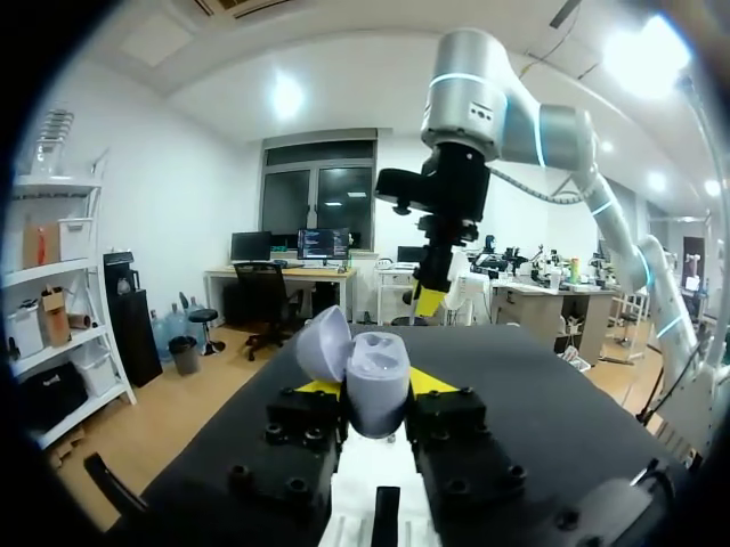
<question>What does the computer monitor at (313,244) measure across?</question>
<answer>Just about 0.324 meters.</answer>
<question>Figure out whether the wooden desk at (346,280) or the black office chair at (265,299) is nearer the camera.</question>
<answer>The nearer one is the black office chair.</answer>
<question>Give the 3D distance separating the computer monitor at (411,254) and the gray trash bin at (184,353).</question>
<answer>It's about 2.452 meters.</answer>
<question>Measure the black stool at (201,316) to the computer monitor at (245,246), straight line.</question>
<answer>Approximately 1.079 meters.</answer>
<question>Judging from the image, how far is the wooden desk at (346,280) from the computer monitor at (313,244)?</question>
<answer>About 0.684 meters apart.</answer>
